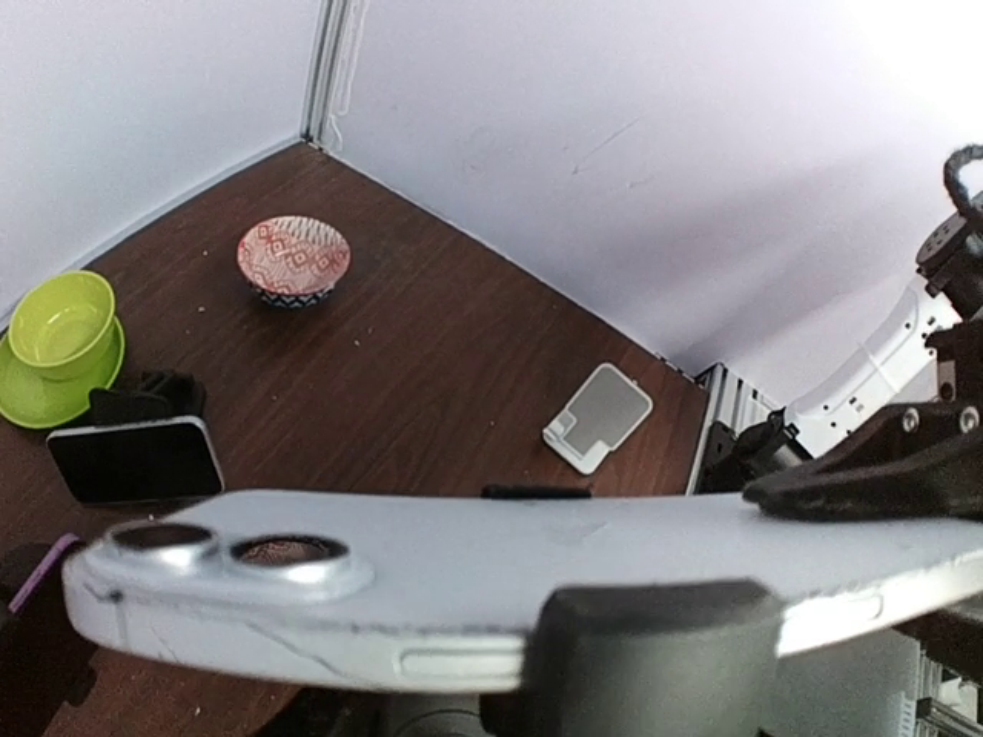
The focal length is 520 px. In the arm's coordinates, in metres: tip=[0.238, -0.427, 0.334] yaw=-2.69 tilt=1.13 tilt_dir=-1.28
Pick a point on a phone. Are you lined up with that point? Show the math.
Phone: at (507, 576)
Where the gripper would land if lowered vertically: (510, 651)
Error right in the picture ≈ -0.015 m
Error up in the picture ≈ 0.003 m
Picture right, in the arm's axes = (cos(yaw), sin(yaw)) = (cos(-2.69), sin(-2.69)) = (-0.900, -0.436)
Picture up, in the arm's axes = (-sin(yaw), cos(yaw)) = (0.436, -0.900)
Move = error right × picture right + error up × picture up = -0.015 × (-0.900, -0.436) + 0.003 × (0.436, -0.900) = (0.015, 0.004) m
Goal = tip + move = (0.238, -0.427) + (0.015, 0.004) = (0.253, -0.423) m
Distance to move = √(0.015² + 0.004²) = 0.016 m
Lined up (within 0.02 m)? 0.016 < 0.02, so yes
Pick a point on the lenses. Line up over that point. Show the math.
Lenses: at (292, 550)
Where the gripper would land if lowered vertically: (510, 651)
Error right in the picture ≈ -0.042 m
Error up in the picture ≈ 0.004 m
Picture right, in the arm's axes = (cos(yaw), sin(yaw)) = (cos(-2.69), sin(-2.69)) = (-0.900, -0.436)
Picture up, in the arm's axes = (-sin(yaw), cos(yaw)) = (0.436, -0.900)
Move = error right × picture right + error up × picture up = -0.042 × (-0.900, -0.436) + 0.004 × (0.436, -0.900) = (0.040, 0.015) m
Goal = tip + move = (0.238, -0.427) + (0.040, 0.015) = (0.278, -0.412) m
Distance to move = √(0.040² + 0.015²) = 0.043 m
Lined up before moving (within 0.02 m)? 0.043 ≥ 0.02, so no
